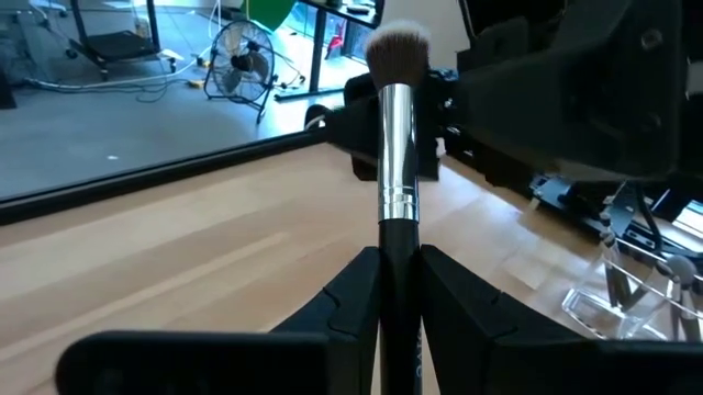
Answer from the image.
Prompt: Please give the horizontal and the vertical move that line up the jaws with the makeup brush at (397, 154). Give it in inches. Number only. Use signs: + is right and up.
Response: 0.1, 1.3

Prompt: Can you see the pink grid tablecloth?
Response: No.

